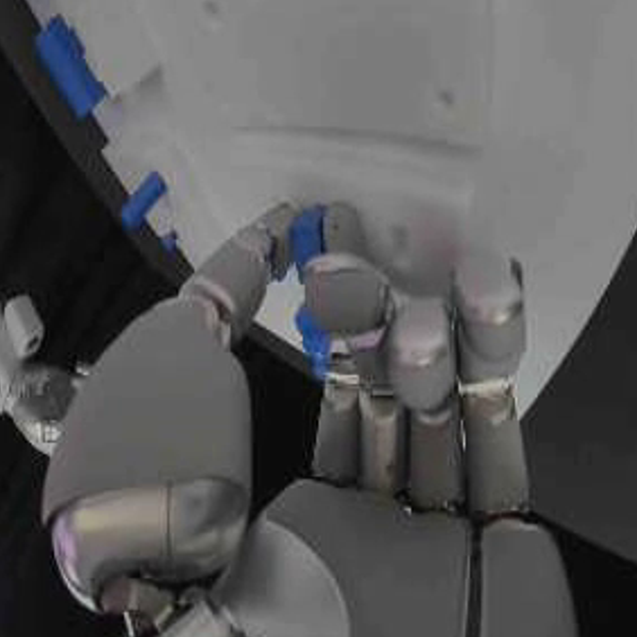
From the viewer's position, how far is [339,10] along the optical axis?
6.5 centimetres

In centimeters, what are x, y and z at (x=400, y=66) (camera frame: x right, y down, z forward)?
(2.2, -5.3, 6.9)

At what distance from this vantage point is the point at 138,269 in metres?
1.22

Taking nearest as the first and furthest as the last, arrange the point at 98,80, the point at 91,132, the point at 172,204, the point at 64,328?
the point at 98,80, the point at 172,204, the point at 91,132, the point at 64,328

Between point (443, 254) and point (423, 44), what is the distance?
0.06m

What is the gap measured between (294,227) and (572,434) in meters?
0.19

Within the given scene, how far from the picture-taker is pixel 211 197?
203 mm

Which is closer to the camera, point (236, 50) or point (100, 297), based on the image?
point (236, 50)

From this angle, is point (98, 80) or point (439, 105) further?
point (98, 80)

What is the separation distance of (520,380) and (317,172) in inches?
5.30

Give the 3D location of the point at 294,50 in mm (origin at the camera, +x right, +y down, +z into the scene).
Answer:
(-7, -67, 82)

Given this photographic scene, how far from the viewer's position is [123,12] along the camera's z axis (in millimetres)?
101

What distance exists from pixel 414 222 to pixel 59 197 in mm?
1154

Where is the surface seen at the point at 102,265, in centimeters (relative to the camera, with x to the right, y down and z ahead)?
(-87.7, -16.9, 105.4)

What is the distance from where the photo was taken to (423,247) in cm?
11.1

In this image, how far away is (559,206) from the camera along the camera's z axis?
0.07m

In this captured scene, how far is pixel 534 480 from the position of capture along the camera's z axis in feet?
0.73

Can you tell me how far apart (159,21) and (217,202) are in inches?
4.22

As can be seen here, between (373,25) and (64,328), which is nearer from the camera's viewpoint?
(373,25)

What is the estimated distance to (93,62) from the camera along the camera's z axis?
0.13 meters

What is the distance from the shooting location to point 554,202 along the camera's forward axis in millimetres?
75

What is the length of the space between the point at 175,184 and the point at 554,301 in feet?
0.76

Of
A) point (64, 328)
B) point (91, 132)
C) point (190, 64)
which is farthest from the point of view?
point (64, 328)
